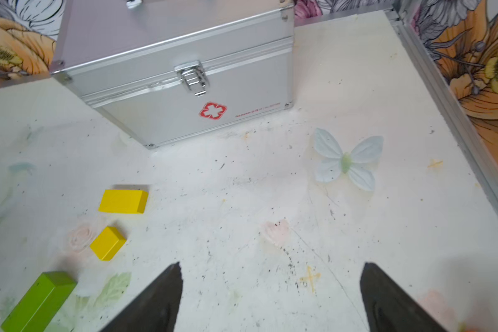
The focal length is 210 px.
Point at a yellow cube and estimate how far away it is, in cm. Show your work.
Position in the image: (107, 243)
Edge pixels: (98, 235), (117, 252)
Size in pixels = sqrt((117 - 98)^2 + (252 - 235)^2) = 25 px
Physical size: about 3.3 cm
Distance = focal length * physical size / size in pixels = 210 * 3.3 / 25 = 27.7 cm
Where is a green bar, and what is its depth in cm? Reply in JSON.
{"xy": [40, 303], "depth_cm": 25.0}
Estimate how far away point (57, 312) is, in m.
0.269
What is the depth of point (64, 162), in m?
0.357
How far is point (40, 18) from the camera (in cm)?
38.3
